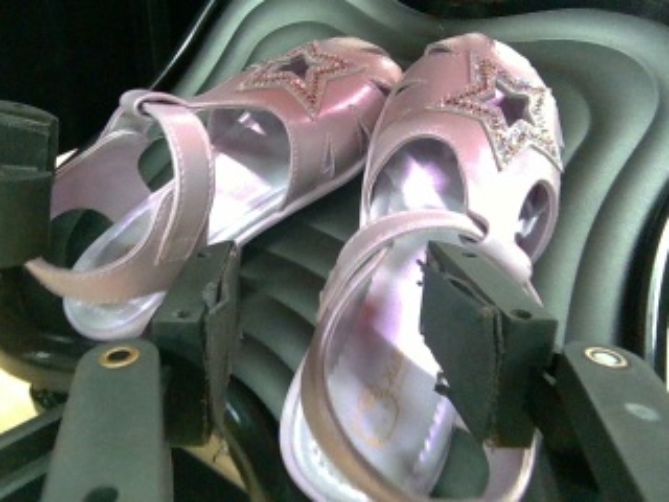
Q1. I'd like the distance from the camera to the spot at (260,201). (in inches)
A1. 7.7

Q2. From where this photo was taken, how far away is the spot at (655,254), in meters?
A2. 0.180

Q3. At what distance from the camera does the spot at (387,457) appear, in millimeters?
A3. 139

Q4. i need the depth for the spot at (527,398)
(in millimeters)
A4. 71

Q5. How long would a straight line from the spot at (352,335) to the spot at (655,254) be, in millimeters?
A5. 120

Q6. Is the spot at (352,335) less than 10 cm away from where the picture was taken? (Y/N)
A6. N

